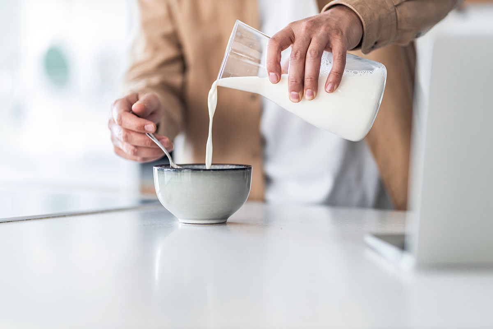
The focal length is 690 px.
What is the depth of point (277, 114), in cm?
122.9
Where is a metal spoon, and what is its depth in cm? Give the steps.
Location: (160, 146)
Endpoints: (131, 110), (177, 167)
Span in pixels = √((177 - 131)² + (167 - 110)²) = 73 px
True span ≈ 10.1 cm
Distance = focal length · true span / span in pixels = 690 · 10.1 / 73 = 95.5 cm
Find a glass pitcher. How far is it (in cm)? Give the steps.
Location: (318, 110)
Endpoints: (224, 56), (377, 109)
Span in pixels = √((377 - 224)² + (109 - 56)²) = 162 px
True span ≈ 19.1 cm
Distance = focal length · true span / span in pixels = 690 · 19.1 / 162 = 81.4 cm
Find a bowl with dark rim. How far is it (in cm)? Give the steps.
Location: (203, 190)
Endpoints: (155, 191), (249, 190)
Span in pixels = √((249 - 155)² + (191 - 190)²) = 94 px
True span ≈ 11.4 cm
Distance = focal length · true span / span in pixels = 690 · 11.4 / 94 = 83.7 cm
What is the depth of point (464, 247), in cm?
62.7
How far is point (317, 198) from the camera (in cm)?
119.5
